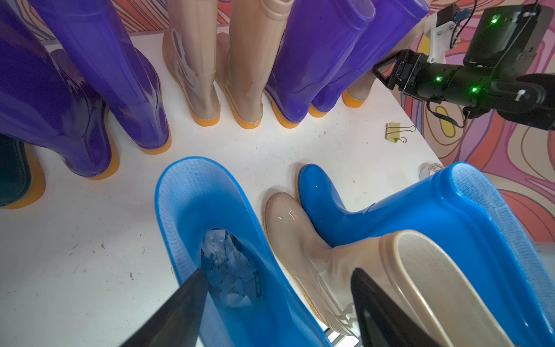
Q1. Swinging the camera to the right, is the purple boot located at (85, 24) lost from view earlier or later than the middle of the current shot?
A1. Earlier.

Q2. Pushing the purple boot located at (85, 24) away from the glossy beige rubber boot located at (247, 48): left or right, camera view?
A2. Left.

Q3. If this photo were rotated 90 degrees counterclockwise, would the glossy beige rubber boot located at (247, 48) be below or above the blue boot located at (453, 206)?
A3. Below.

